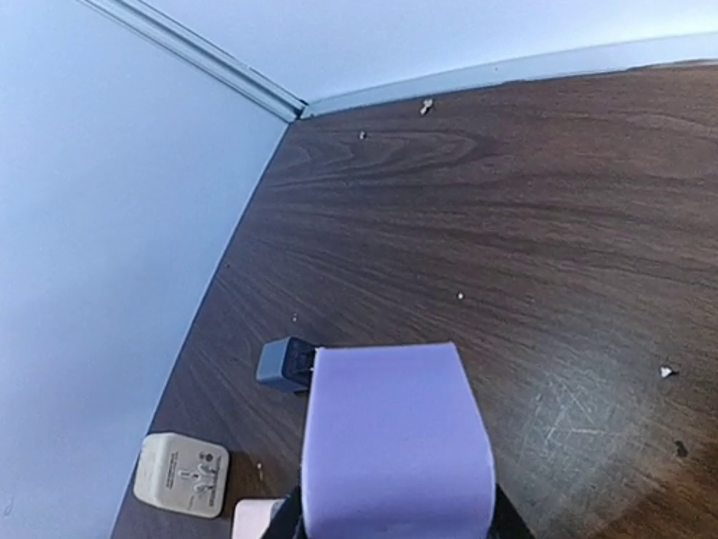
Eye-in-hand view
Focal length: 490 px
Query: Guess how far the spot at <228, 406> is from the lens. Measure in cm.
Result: Approximately 38.9 cm
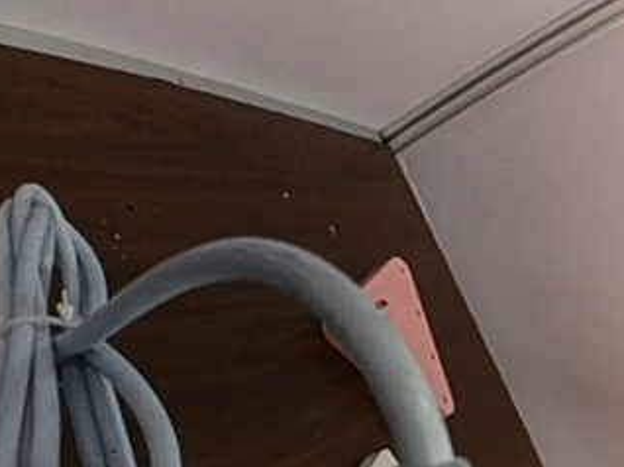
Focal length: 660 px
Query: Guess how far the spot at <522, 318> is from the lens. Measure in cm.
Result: Approximately 76.0 cm
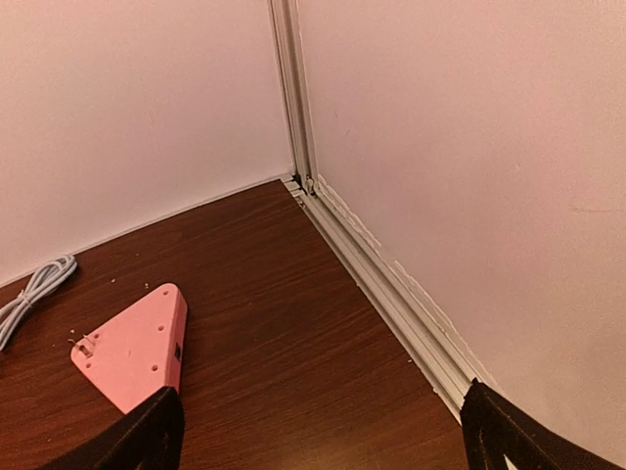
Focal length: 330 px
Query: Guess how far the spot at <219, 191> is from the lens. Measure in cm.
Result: Approximately 51.0 cm
